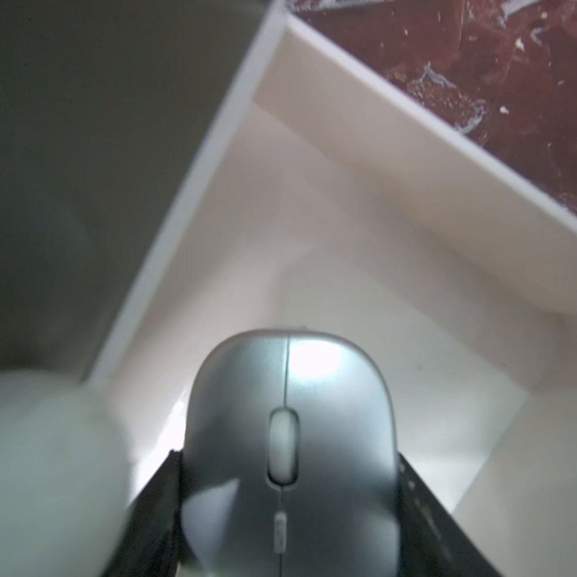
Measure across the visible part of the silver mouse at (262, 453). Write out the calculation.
Physical size ≈ 4.6 cm
Opposite edges: (182, 453), (397, 453)
Apparent size = 397 - 182 = 215 px
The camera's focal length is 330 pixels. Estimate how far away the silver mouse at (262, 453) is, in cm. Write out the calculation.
Distance from the camera = focal length * physical size / apparent size = 330 * 4.6 / 215 = 7.1 cm
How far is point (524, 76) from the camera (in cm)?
20.7
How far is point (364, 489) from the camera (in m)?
0.07
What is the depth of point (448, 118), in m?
0.21
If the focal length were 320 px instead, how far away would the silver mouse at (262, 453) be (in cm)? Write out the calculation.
Distance from the camera = focal length * physical size / apparent size = 320 * 4.6 / 215 = 6.8 cm
